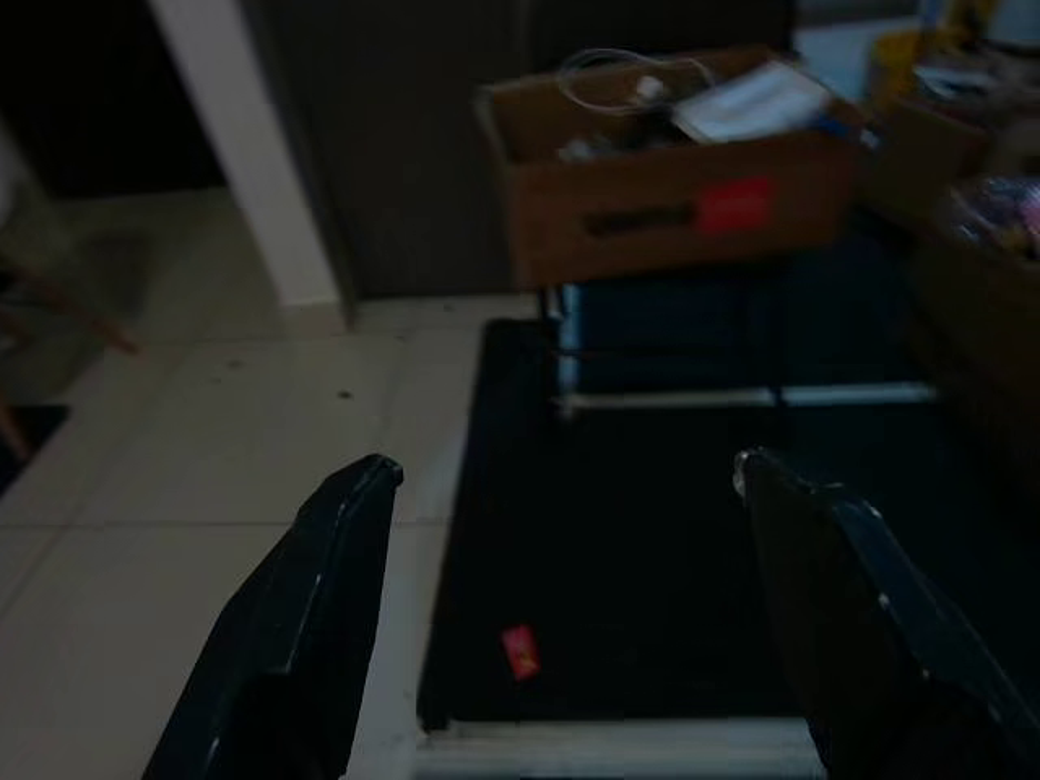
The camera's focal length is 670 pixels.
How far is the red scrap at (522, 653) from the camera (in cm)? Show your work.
Physical span ≈ 7.3 cm
Edge pixels: (513, 626), (530, 677)
Apparent span = sqrt((530 - 513)^2 + (677 - 626)^2) = 54 px
Depth = focal length * physical span / apparent span = 670 * 7.3 / 54 = 90.6 cm
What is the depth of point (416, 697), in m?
0.892
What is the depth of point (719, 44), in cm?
102.9
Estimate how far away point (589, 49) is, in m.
1.053
